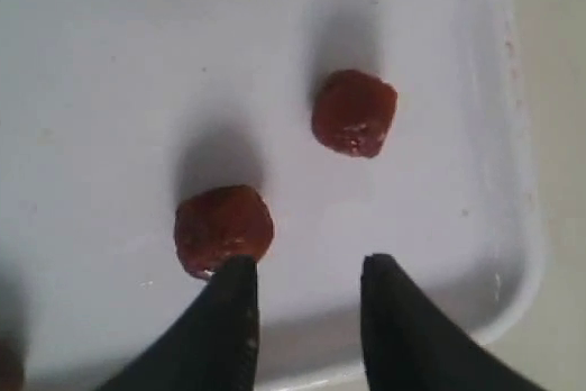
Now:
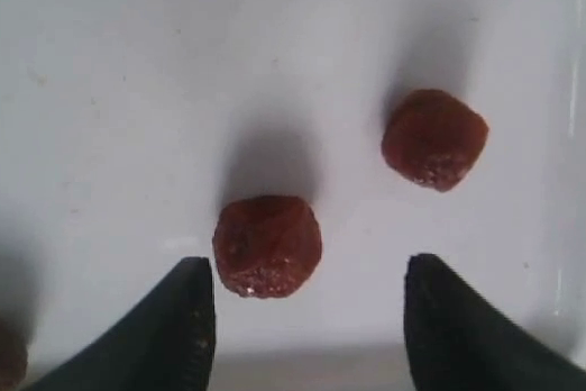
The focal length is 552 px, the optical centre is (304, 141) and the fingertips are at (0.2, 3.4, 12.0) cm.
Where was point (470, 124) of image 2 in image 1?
[381, 93]
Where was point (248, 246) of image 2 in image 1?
[201, 235]
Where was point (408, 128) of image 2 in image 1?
[330, 106]
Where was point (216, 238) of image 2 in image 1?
[175, 233]
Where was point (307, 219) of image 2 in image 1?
[254, 203]
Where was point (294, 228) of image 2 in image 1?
[243, 212]
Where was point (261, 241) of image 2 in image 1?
[212, 228]
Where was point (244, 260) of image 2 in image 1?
[199, 247]
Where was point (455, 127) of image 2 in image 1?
[368, 98]
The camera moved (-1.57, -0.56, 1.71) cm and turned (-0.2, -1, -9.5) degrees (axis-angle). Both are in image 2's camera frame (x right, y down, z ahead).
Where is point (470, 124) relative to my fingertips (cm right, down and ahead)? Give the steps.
Match in image 1: (381, 93)
Lens distortion: small
Without the rotation = (381, 93) rotated by (0.2, 1, 9.5) degrees = (398, 105)
Disparity in x = 398 − 470 = -72 px
Pixels from centre = 398 − 304 = 94 px
Depth = (focal length × move right − pixels from centre × move ahead) ÷ disparity = (552 × (-1.57) − 94 × 1.71) ÷ (-72) = (-866.64 − 160.74) ÷ (-72) = -1027.38 ÷ (-72) = 14.3 cm
Right of the camera = (x − centre x) × depth ÷ focal length = (470 − 304) × 14.3 ÷ 552 = 4.3 cm
Down from the camera = (y − centre y) × depth ÷ focal length = (124 − 141) × 14.3 ÷ 552 = -0.4 cm
From the fingertips = (right, down, depth) − fingertips = (4.3, -0.4, 14.3) − (0.2, 3.4, 12.0) = (4.1, -3.8, 2.3) cm
Between the fingers? no
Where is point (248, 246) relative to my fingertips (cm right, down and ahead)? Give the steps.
Match in image 1: (201, 235)
Lens distortion: small
Without the rotation = (201, 235) rotated by (0.2, 1, 9.5) degrees = (197, 215)
Disparity in x = 197 − 248 = -51 px
Pixels from centre = 197 − 304 = -107 px
Depth = (focal length × move right − pixels from centre × move ahead) ÷ disparity = (552 × (-1.57) − (-107) × 1.71) ÷ (-51) = (-866.64 − (-182.97)) ÷ (-51) = -683.67 ÷ (-51) = 13.4 cm
Right of the camera = (x − centre x) × depth ÷ focal length = (248 − 304) × 13.4 ÷ 552 = -1.4 cm
Down from the camera = (y − centre y) × depth ÷ focal length = (246 − 141) × 13.4 ÷ 552 = 2.5 cm
From the fingertips = (right, down, depth) − fingertips = (-1.4, 2.5, 13.4) − (0.2, 3.4, 12.0) = (-1.6, -0.9, 1.4) cm
Between the fingers? no
